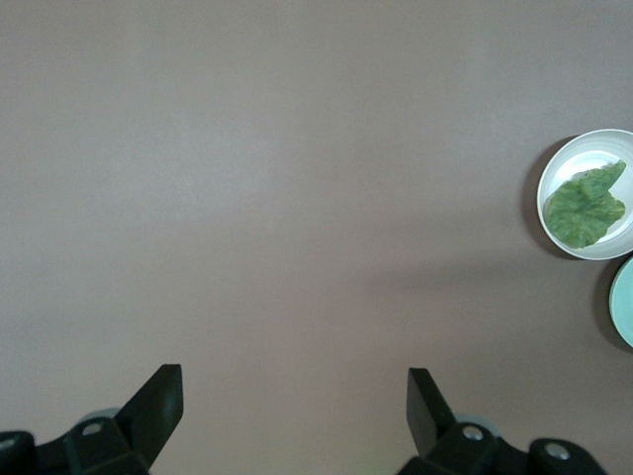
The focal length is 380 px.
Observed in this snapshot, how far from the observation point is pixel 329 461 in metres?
0.672

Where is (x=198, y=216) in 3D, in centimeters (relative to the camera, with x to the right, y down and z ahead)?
(-19.6, -4.1, 62.0)

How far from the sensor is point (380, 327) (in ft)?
2.097

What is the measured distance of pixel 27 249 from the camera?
63.2 centimetres

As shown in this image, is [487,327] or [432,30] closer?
[432,30]

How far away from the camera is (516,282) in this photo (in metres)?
0.625

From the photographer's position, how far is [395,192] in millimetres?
609

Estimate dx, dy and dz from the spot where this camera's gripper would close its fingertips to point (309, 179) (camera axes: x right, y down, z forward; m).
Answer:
(-0.006, -0.161, 0.445)

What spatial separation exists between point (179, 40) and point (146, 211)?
0.888 feet

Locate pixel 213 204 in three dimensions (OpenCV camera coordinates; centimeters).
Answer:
(-17.1, -6.0, 61.7)

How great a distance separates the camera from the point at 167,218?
62.1cm

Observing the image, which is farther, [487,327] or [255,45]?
[487,327]

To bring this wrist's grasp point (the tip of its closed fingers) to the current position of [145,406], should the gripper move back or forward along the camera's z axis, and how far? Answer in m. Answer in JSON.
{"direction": "back", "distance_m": 0.045}

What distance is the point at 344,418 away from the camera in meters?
0.661

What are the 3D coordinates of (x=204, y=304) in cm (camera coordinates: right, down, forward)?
(-19.3, 10.4, 63.9)

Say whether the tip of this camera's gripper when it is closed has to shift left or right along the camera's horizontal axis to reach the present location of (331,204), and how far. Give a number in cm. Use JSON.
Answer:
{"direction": "right", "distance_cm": 3.0}

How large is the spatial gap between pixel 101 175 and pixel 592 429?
3.047 feet

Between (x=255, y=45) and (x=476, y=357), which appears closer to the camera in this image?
(x=255, y=45)

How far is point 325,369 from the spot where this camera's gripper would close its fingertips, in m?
0.511

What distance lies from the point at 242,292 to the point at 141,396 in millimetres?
518

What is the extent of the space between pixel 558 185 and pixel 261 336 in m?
0.536

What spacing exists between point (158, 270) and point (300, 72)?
39.1cm

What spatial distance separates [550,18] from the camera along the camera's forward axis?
57.0cm

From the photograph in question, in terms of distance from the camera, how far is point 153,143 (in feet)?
1.987

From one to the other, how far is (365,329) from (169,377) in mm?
527
